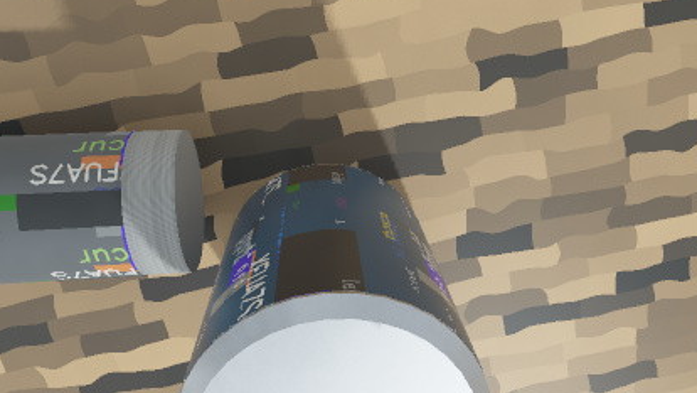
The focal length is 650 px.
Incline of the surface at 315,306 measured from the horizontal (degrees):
45 degrees
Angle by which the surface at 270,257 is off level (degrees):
90 degrees
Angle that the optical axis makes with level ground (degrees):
71 degrees
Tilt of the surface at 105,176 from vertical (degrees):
50 degrees
